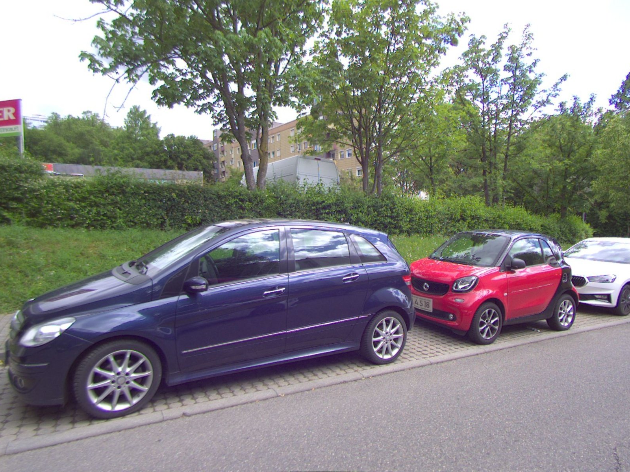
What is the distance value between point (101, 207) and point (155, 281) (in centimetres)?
623

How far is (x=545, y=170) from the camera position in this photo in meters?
19.5

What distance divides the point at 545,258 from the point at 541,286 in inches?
16.6

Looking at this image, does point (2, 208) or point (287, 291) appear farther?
point (2, 208)

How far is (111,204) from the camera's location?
8782 millimetres

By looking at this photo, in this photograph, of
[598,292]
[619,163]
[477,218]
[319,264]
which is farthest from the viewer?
[477,218]

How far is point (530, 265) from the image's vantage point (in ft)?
18.9

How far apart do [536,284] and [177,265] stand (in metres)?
5.14

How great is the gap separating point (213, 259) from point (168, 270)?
159 cm

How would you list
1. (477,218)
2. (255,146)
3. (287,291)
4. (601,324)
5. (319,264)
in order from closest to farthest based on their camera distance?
(287,291) < (319,264) < (601,324) < (255,146) < (477,218)

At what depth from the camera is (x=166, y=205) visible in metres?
9.50

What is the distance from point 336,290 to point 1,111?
843 centimetres

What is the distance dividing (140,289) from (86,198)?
6.28 m

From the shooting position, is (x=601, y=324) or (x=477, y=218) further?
(x=477, y=218)

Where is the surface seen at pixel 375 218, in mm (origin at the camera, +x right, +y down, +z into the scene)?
(2049, -576, 13173)

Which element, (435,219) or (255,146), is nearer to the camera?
(255,146)

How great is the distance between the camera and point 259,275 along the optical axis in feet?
12.2

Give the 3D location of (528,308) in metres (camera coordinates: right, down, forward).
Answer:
(3.23, 1.06, 5.76)

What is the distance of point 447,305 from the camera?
5.40 m

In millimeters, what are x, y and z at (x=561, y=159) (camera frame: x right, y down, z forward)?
(11630, -3492, 17980)

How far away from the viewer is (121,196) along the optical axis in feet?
28.6

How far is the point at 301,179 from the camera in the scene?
39.5 feet

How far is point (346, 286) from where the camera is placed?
4.13 metres
